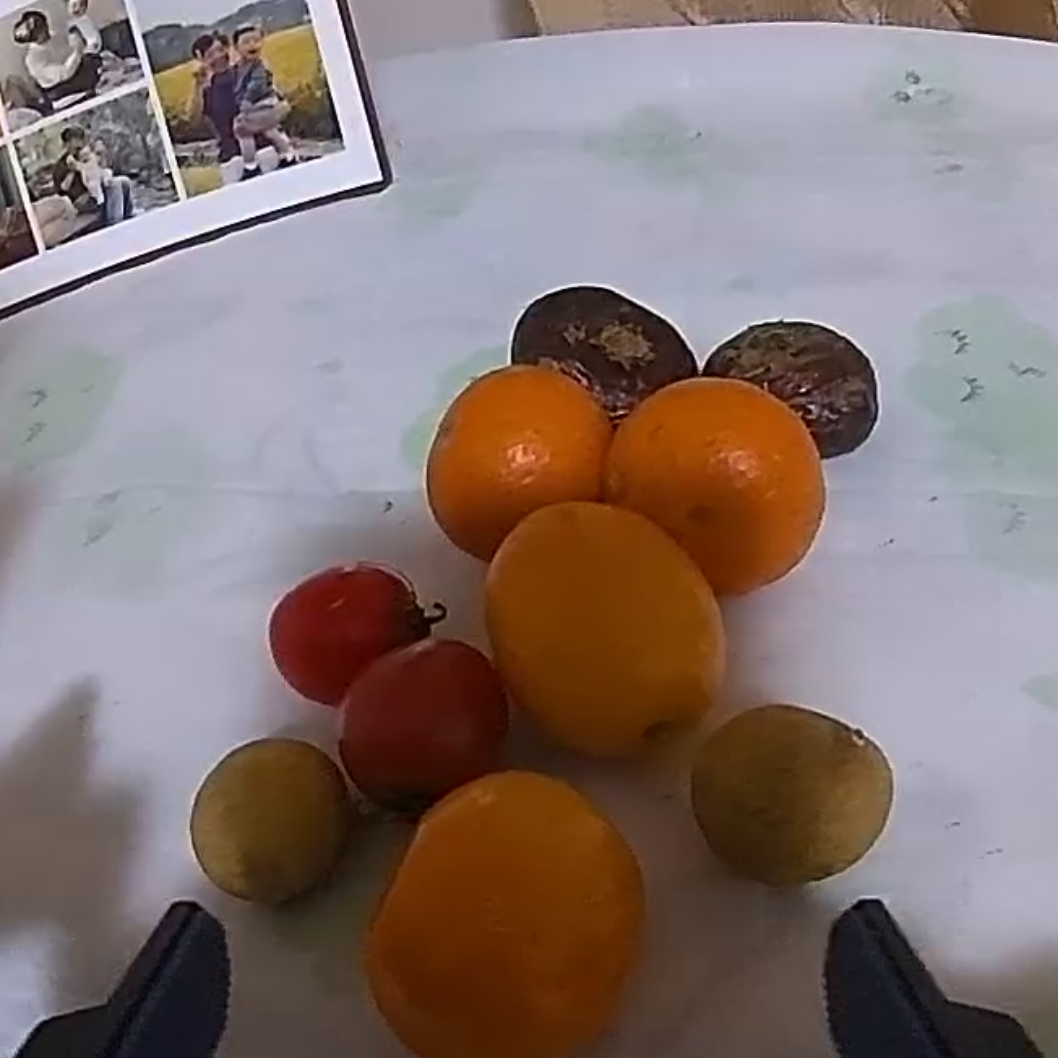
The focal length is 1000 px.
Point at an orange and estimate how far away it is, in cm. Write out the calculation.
Pixel: (507, 927)
Opposite edges: (394, 871), (623, 986)
Span in the image = sqrt((623 - 394)^2 + (986 - 871)^2) = 256 px
True span ≈ 3.2 cm
Depth = focal length * true span / span in the image = 1000 * 3.2 / 256 = 12.5 cm
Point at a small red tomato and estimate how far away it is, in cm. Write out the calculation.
Pixel: (425, 721)
Opposite edges: (343, 767), (499, 679)
Span in the image = sqrt((499 - 343)^2 + (767 - 679)^2) = 179 px
True span ≈ 2.8 cm
Depth = focal length * true span / span in the image = 1000 * 2.8 / 179 = 15.6 cm
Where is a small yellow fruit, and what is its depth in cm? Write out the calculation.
Pixel: (786, 787)
Opposite edges: (692, 795), (891, 795)
Span in the image = 891 - 692 = 199 px
True span ≈ 2.9 cm
Depth = focal length * true span / span in the image = 1000 * 2.9 / 199 = 14.6 cm
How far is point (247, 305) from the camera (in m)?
0.315
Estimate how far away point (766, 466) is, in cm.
16.6
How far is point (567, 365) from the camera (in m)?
0.206
